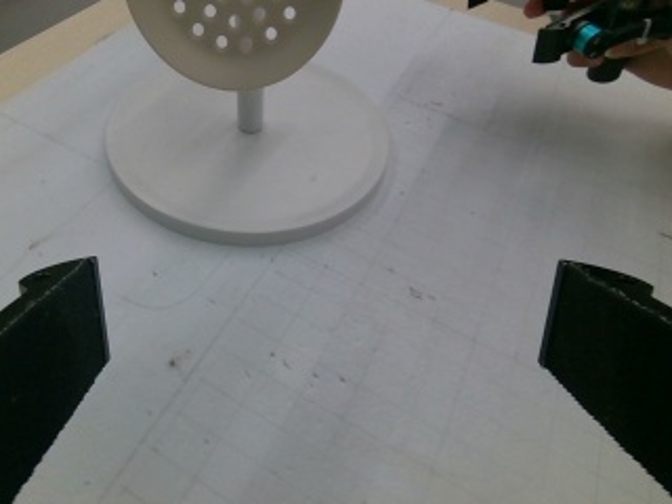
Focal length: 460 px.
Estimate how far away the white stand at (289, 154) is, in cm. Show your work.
Actual size ≈ 19.6 cm
Edges: (110, 160), (387, 152)
Apparent size = √((387 - 110)² + (160 - 152)²) = 277 px
Distance = focal length · actual size / apparent size = 460 · 19.6 / 277 = 32.5 cm
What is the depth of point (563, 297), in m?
0.09
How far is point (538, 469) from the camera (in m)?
0.22
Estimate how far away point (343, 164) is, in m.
0.32
